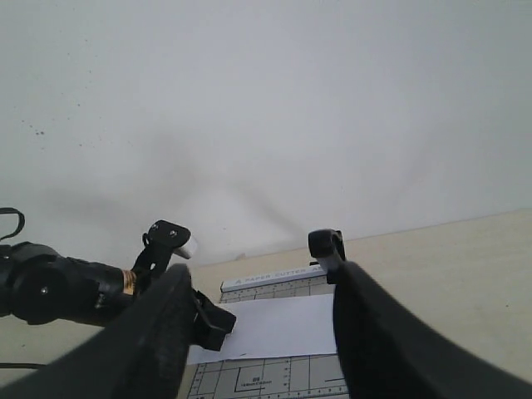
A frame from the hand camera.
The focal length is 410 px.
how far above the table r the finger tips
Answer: About 29.4 cm.
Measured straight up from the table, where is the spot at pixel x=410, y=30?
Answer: About 32.2 cm.
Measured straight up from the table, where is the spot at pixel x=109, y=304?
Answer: About 15.8 cm.
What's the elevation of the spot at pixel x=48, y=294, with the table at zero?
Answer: About 20.1 cm.
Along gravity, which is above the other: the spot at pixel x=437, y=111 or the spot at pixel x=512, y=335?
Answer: The spot at pixel x=437, y=111.
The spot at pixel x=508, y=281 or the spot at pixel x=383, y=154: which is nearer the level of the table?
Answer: The spot at pixel x=508, y=281.
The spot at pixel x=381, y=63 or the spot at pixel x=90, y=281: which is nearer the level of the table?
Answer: The spot at pixel x=90, y=281.
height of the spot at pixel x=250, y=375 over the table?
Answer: About 3.7 cm.
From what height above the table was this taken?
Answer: About 36.0 cm.
